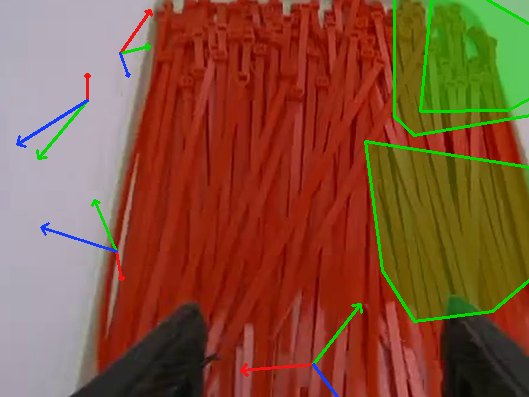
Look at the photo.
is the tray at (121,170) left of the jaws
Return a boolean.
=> True
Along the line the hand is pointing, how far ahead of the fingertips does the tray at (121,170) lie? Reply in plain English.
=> The tray at (121,170) is 171 mm ahead.
